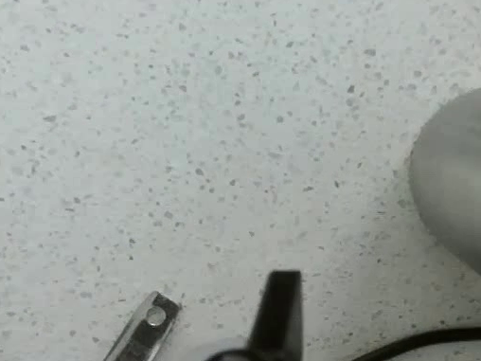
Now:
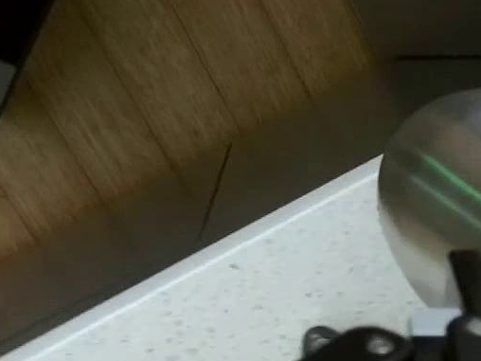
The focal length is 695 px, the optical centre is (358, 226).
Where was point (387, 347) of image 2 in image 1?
on the gripper
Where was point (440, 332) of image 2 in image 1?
on the gripper
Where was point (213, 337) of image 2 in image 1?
out of view
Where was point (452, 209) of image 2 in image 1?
moved
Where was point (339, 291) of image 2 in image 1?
out of view
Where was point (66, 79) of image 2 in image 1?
out of view
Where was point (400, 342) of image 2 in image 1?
on the gripper
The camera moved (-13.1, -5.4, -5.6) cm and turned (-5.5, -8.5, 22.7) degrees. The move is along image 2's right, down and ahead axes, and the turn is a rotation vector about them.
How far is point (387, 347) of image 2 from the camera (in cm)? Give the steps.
Match in image 1: it moves with the camera, so can't triangulate
Depth ≈ 11.9 cm
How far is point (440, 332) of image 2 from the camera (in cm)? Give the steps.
Match in image 1: it moves with the camera, so can't triangulate
Depth ≈ 13.3 cm
